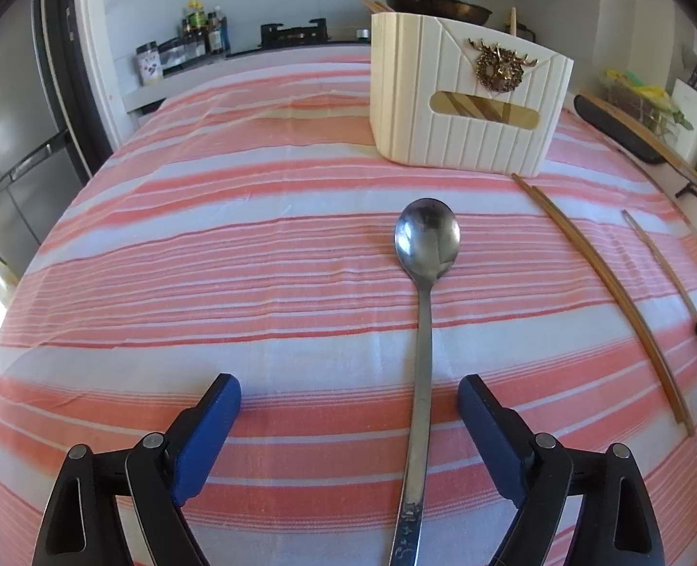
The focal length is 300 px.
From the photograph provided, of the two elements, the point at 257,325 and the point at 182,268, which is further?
the point at 182,268

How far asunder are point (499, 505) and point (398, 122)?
0.778ft

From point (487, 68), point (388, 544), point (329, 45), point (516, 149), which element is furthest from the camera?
point (329, 45)

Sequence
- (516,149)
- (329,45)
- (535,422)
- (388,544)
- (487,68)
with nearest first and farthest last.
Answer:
(388,544), (535,422), (487,68), (516,149), (329,45)

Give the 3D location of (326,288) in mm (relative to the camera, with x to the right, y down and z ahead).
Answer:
(-11, 3, 145)

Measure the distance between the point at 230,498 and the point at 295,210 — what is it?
0.526ft

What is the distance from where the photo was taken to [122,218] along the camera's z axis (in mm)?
192

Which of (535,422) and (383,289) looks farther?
(383,289)

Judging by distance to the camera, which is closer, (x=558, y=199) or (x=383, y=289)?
(x=383, y=289)

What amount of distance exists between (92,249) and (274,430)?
0.683 feet

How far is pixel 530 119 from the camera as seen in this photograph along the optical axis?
18.0 cm

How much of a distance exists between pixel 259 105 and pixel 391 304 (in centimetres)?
35.3

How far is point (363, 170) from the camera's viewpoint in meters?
0.215

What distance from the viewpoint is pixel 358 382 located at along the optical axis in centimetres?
11.4

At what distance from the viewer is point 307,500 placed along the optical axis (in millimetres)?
84

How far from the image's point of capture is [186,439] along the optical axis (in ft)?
0.217

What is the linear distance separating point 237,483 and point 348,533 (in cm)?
4.4

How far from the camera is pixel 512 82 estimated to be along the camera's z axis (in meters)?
0.157

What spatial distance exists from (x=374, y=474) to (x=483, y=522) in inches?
1.88

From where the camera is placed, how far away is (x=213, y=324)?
0.131 m

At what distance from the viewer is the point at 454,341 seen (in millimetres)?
126

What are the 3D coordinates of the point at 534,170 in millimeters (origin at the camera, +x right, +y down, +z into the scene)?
(166, -103, 218)

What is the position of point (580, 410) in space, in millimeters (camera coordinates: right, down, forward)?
(109, 57, 98)
